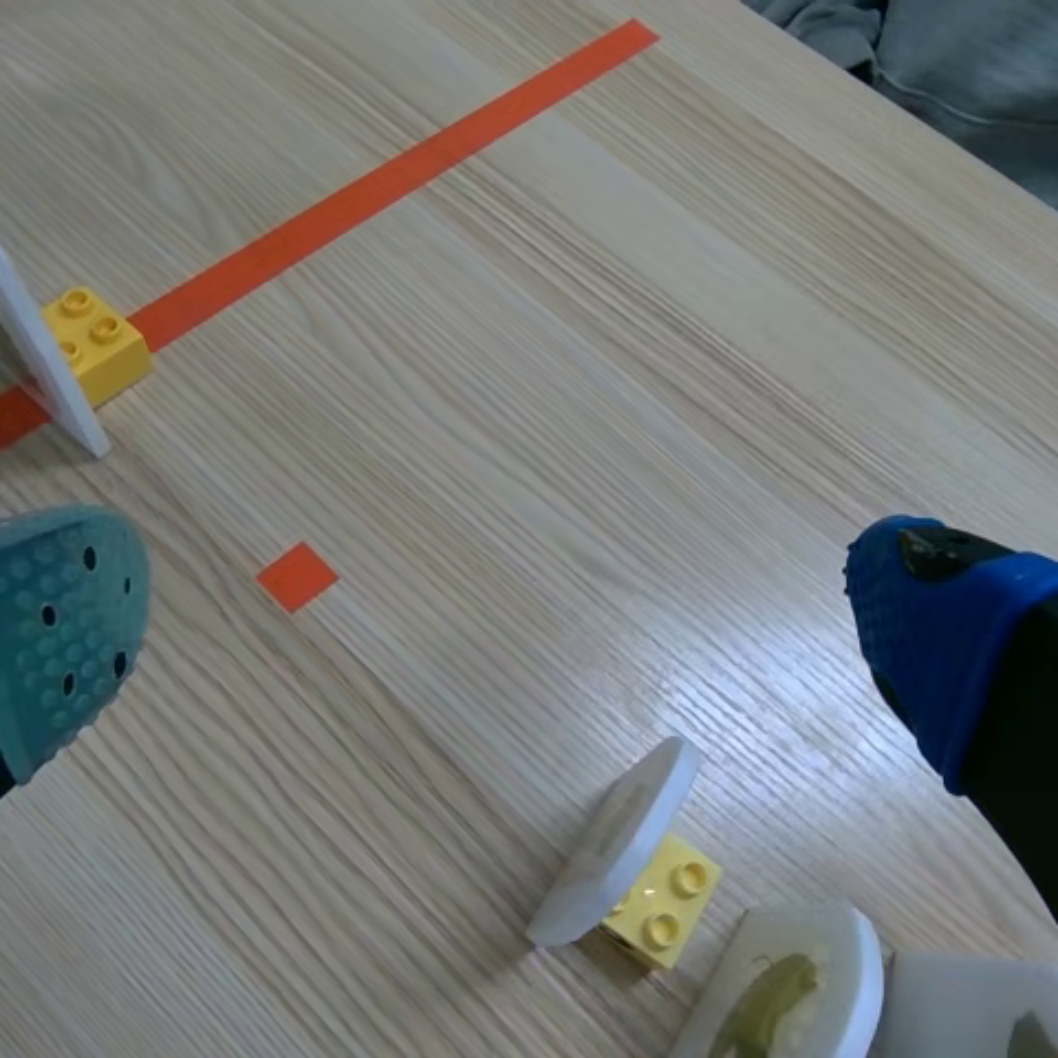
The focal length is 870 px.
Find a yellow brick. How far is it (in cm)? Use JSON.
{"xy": [657, 902], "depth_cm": 24.2}
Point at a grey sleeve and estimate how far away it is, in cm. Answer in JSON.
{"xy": [1028, 87], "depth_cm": 58.8}
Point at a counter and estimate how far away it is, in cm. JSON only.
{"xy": [587, 397], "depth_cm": 34.0}
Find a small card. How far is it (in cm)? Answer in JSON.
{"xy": [613, 867], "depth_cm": 18.6}
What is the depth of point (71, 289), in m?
0.30
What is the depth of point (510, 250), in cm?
36.8
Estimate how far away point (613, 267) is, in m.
0.37
